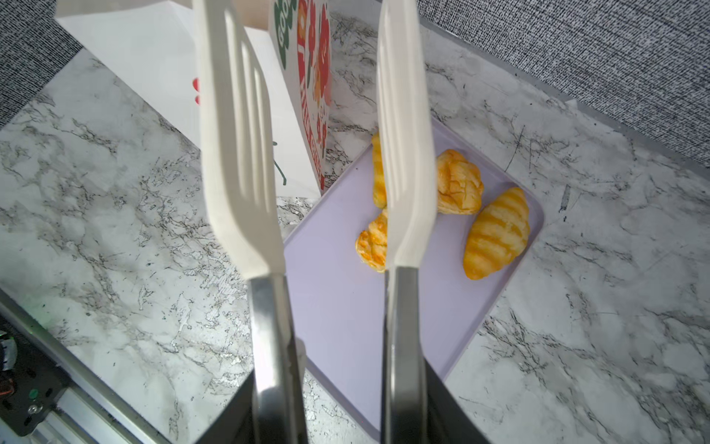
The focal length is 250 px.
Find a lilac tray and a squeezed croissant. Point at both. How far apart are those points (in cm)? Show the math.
Lilac tray: pixel (336, 289), depth ≈ 34.8 cm
Squeezed croissant: pixel (499, 233), depth ≈ 32.1 cm
Gap across the image ≈ 22.4 cm
Depth gap = 34.8 − 32.1 = 2.7 cm
Straight-line distance = √(gap across the image² + depth gap²) = √(22.4² + 2.7²) = 22.6 cm
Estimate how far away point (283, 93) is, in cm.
16.4
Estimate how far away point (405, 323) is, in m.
0.068
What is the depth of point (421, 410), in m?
0.064
